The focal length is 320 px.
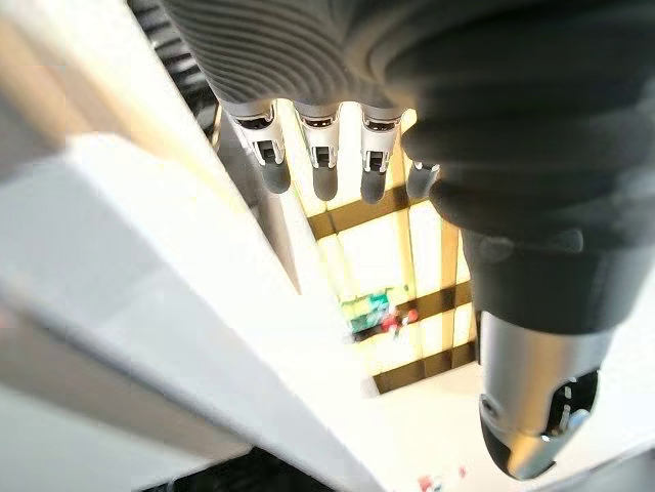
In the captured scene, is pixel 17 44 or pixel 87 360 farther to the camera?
pixel 87 360

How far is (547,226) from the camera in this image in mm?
48

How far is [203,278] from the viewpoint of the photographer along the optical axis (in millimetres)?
111

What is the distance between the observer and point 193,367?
13.1 centimetres

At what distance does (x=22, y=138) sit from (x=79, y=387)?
0.122m

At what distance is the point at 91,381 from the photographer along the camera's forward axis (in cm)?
13.9

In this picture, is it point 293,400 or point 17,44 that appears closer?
point 17,44

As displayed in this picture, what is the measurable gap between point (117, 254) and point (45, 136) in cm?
3.2

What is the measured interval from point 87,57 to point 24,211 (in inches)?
2.77

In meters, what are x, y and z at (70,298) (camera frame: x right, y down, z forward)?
(-0.075, 0.010, 0.092)

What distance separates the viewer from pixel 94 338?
0.348ft

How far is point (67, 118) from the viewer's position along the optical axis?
0.070m

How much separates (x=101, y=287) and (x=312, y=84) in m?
0.080

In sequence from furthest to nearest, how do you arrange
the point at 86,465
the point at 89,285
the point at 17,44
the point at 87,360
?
1. the point at 86,465
2. the point at 87,360
3. the point at 89,285
4. the point at 17,44

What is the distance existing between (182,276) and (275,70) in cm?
6.3

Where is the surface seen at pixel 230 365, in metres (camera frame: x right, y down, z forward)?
(-0.044, 0.043, 0.137)

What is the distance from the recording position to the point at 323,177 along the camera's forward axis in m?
0.160

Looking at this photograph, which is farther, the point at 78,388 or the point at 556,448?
the point at 78,388

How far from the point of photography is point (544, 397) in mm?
68

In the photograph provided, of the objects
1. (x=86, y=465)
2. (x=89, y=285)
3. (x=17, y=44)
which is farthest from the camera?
(x=86, y=465)

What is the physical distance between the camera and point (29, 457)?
17.5 cm

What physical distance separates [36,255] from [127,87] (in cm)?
11.4

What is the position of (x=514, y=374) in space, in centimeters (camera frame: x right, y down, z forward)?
(3.8, 2.3, 6.8)
